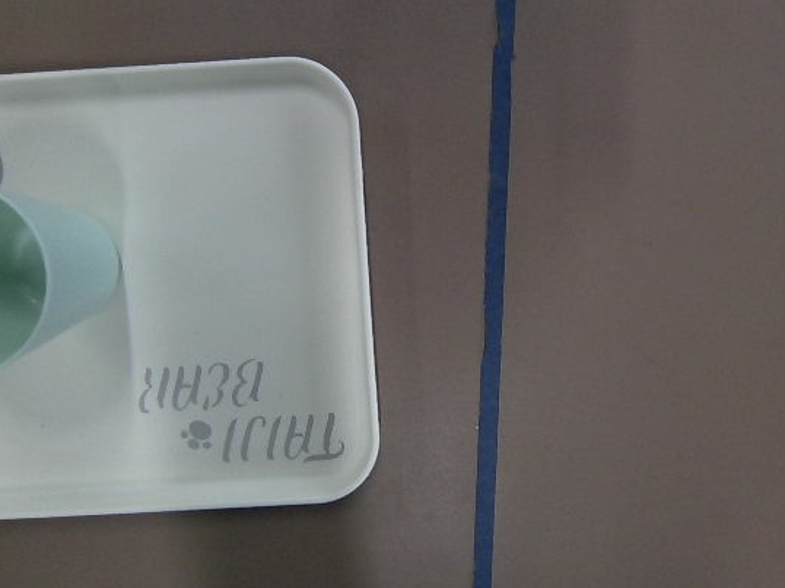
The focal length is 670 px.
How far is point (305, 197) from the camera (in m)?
0.339
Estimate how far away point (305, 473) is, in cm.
35.0
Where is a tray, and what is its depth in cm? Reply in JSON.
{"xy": [237, 215], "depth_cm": 34.0}
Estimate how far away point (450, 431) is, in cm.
35.1
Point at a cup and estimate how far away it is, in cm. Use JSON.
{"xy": [16, 296], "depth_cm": 33.7}
